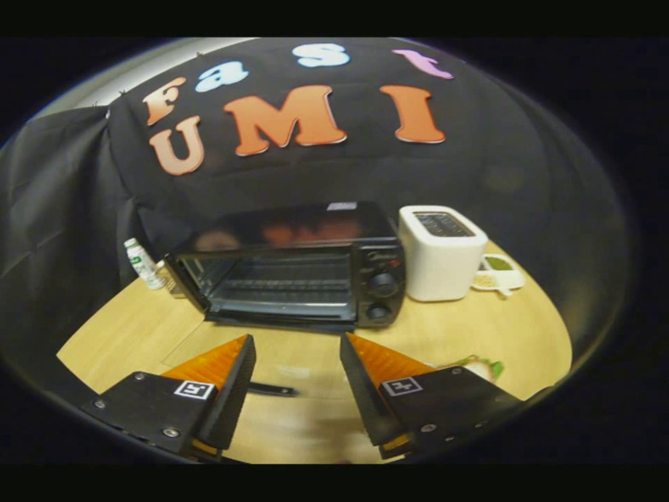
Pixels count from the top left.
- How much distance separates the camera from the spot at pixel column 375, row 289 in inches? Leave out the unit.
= 10.4
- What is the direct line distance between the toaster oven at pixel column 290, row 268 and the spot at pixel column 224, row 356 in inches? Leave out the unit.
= 15.5
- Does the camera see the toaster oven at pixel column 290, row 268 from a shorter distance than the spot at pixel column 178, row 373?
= No.
